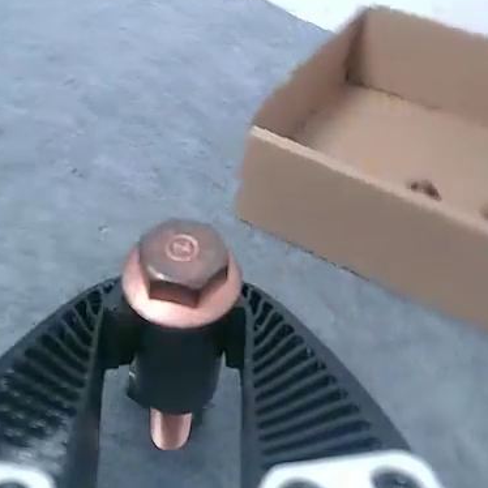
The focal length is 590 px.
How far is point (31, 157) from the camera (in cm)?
37.2
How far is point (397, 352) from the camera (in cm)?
29.4
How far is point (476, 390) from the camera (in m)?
0.283
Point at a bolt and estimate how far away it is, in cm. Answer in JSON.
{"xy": [183, 253], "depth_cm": 11.2}
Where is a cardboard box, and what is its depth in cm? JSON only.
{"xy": [409, 103], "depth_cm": 44.3}
